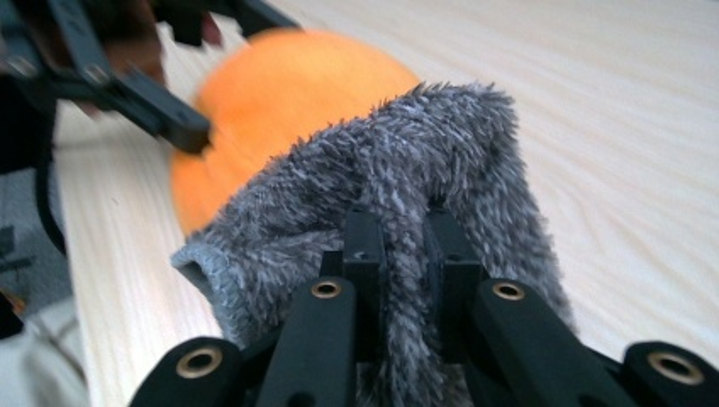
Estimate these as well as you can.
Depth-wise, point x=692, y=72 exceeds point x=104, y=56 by 5.6 inches.
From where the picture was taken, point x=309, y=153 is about 3.8 inches away.
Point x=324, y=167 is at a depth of 3.8 inches.
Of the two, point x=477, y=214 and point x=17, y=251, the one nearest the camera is point x=477, y=214.
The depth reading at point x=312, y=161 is 3.8 inches.
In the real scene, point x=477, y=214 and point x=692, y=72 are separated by 12.3 inches, point to point.
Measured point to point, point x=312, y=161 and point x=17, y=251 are 61.6 inches apart.
